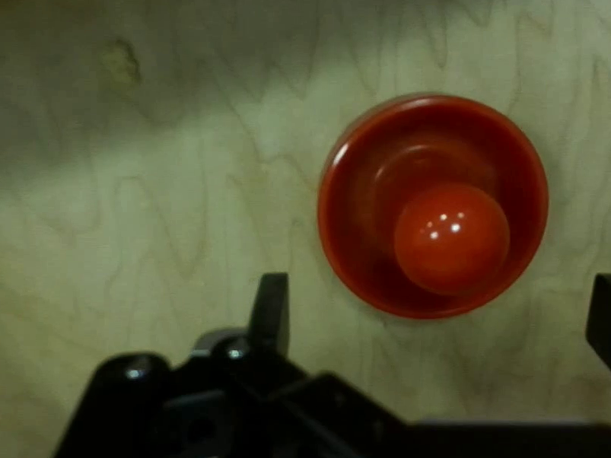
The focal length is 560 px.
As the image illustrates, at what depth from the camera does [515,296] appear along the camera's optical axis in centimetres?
20.9

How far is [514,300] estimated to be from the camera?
210 mm

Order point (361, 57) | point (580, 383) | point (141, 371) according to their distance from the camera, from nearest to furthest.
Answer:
1. point (141, 371)
2. point (361, 57)
3. point (580, 383)

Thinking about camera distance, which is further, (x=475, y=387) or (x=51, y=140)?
(x=475, y=387)

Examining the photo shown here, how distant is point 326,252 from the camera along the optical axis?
0.639ft

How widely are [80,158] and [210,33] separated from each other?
62 millimetres

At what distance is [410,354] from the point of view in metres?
0.217

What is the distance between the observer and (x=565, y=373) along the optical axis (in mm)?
219

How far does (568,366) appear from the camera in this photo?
218mm

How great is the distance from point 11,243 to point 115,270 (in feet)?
0.122

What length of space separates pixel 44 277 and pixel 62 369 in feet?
0.126

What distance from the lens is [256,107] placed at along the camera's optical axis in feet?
0.625

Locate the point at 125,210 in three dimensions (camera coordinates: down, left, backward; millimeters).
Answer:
(-7, 64, -202)

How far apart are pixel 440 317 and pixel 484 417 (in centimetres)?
6.2

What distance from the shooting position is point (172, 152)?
0.641 feet

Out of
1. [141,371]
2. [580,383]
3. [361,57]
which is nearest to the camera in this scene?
[141,371]

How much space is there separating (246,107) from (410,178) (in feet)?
0.199

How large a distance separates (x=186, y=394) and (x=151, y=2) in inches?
5.09

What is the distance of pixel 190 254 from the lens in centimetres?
20.6

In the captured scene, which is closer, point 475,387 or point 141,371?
point 141,371

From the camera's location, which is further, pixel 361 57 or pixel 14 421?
pixel 14 421

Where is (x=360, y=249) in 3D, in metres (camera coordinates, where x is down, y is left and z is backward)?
(0.007, -0.019, -0.195)

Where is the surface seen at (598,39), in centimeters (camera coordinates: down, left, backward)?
(-6.3, -9.7, -18.2)
